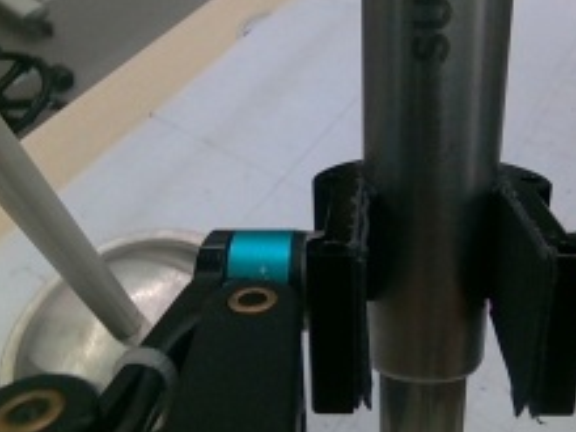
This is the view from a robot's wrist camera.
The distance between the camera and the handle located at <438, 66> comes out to 75 mm.
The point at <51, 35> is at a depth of 1732 mm.
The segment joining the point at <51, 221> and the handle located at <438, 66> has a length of 210 mm.
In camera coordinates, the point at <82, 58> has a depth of 1647 mm.
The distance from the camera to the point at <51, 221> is 248 mm.
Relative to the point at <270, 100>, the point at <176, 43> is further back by 88 mm.
